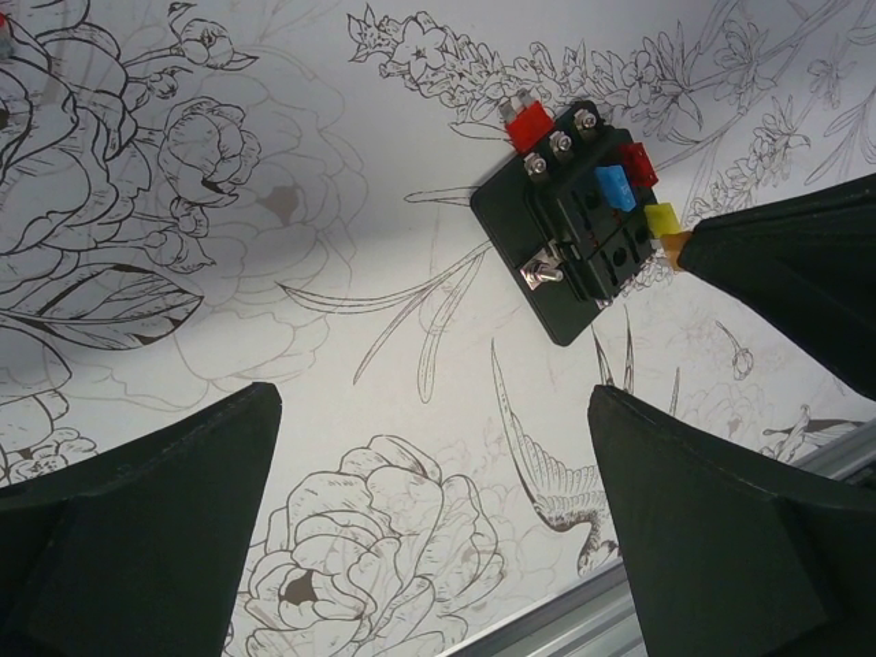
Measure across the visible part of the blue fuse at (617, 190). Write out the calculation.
Physical size ≈ 1.9 cm
Edge pixels: (608, 167), (625, 211)
Apparent size = sqrt((625 - 608)^2 + (211 - 167)^2) = 47 px
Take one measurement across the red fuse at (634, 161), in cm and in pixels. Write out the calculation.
Physical size ≈ 1.9 cm
Edge pixels: (627, 144), (646, 186)
Apparent size = sqrt((646 - 627)^2 + (186 - 144)^2) = 46 px
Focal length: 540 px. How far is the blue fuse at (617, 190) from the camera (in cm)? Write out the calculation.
Distance from the camera = focal length * physical size / apparent size = 540 * 1.9 / 47 = 21.8 cm
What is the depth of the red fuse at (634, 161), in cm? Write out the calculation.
Distance from the camera = focal length * physical size / apparent size = 540 * 1.9 / 46 = 22.3 cm
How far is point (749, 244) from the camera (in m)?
0.178
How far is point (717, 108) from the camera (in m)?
0.265
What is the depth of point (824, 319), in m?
0.178
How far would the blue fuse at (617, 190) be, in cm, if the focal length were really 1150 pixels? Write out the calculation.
Distance from the camera = focal length * physical size / apparent size = 1150 * 1.9 / 47 = 46.5 cm
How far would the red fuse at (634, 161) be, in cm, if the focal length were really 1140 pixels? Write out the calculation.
Distance from the camera = focal length * physical size / apparent size = 1140 * 1.9 / 46 = 47.1 cm
